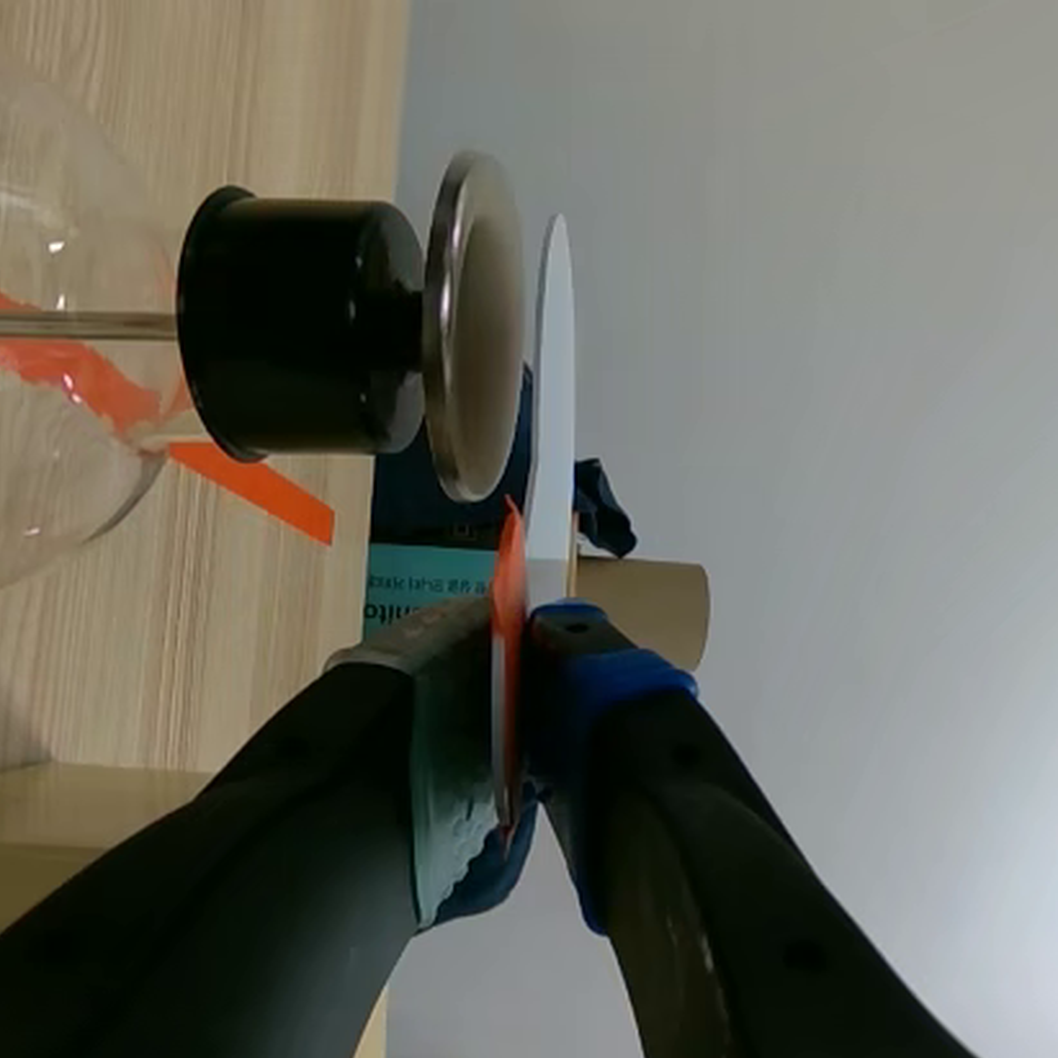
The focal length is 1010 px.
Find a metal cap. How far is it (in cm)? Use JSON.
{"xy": [464, 320], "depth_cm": 14.0}
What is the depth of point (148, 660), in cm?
35.3
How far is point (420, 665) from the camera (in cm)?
10.2
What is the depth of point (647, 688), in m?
0.102
